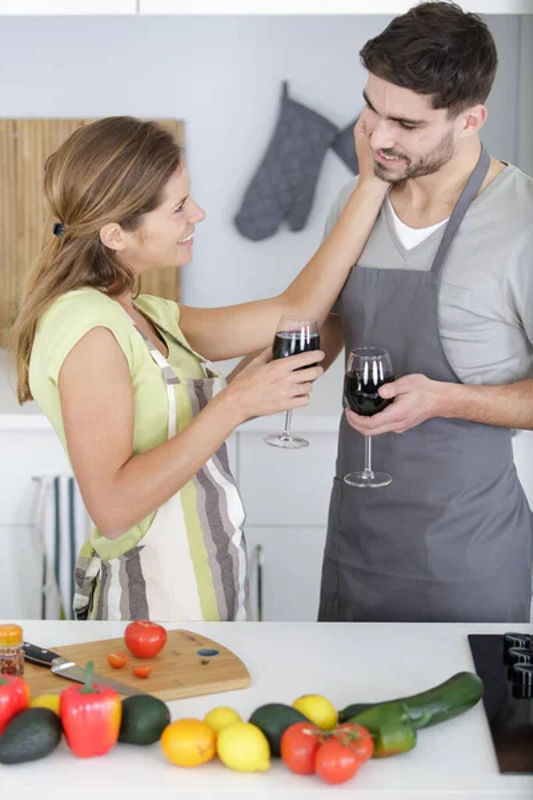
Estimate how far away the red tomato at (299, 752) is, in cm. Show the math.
Endpoints: (302, 722), (302, 775)
Physical span ≈ 7.4 cm
Span in the image = 775 - 722 = 53 px
Focal length ≈ 1530 px
Distance = focal length · physical span / span in the image = 1530 · 7.4 / 53 = 213.6 cm
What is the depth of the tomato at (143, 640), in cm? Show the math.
Endpoints: (124, 640), (167, 640)
Physical span ≈ 6.9 cm
Span in the image = 167 - 124 = 43 px
Distance = focal length · physical span / span in the image = 1530 · 6.9 / 43 = 245.5 cm
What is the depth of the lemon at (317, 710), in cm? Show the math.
Endpoints: (298, 697), (334, 727)
Physical span ≈ 6.7 cm
Span in the image = √((334 - 298)² + (727 - 697)²) = 47 px
Distance = focal length · physical span / span in the image = 1530 · 6.7 / 47 = 218.1 cm
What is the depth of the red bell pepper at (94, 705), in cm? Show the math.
Endpoints: (90, 663), (90, 758)
Physical span ≈ 13.4 cm
Span in the image = 758 - 663 = 95 px
Distance = focal length · physical span / span in the image = 1530 · 13.4 / 95 = 215.8 cm
